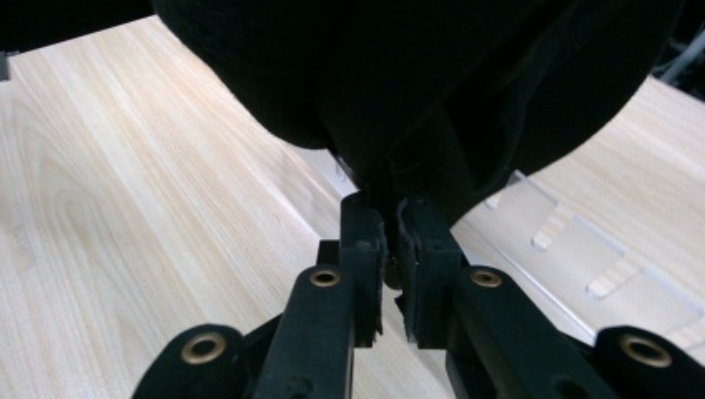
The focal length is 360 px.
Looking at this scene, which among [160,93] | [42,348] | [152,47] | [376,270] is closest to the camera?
[376,270]

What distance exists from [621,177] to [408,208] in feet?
0.979

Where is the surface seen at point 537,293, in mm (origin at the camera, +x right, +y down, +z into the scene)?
(120, 61, 232)

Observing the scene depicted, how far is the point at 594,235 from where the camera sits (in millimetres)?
190

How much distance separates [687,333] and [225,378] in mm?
225

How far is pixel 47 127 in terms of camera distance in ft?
0.953

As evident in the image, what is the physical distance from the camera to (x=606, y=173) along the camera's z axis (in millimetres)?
307

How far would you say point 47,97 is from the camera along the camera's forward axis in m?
0.310

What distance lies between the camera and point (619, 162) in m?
0.316

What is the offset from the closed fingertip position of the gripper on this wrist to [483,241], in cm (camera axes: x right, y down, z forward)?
(8.3, 2.4, 14.1)

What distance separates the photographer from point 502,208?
23.2cm

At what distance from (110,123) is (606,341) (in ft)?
1.148

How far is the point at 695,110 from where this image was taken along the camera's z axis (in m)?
0.365

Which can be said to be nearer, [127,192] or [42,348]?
[42,348]

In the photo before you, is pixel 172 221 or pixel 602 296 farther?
pixel 172 221

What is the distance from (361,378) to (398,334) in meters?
0.033

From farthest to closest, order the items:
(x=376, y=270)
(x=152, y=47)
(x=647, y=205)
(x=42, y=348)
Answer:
(x=152, y=47)
(x=647, y=205)
(x=42, y=348)
(x=376, y=270)

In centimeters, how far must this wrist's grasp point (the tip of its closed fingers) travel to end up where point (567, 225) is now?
14.2

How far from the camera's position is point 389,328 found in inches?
8.64

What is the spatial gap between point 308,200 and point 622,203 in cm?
25.2

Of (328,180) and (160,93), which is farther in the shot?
(160,93)

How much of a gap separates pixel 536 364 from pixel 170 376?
53 millimetres

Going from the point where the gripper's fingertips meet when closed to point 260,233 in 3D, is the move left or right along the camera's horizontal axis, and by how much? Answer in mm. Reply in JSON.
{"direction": "left", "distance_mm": 72}

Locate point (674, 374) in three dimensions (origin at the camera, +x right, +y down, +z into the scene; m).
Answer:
(0.046, 0.025, 0.051)

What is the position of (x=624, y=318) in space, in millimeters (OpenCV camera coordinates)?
(152, 67, 201)

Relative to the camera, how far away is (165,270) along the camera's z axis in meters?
0.230

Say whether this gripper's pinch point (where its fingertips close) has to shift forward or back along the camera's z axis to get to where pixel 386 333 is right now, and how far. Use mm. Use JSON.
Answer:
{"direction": "forward", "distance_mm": 105}
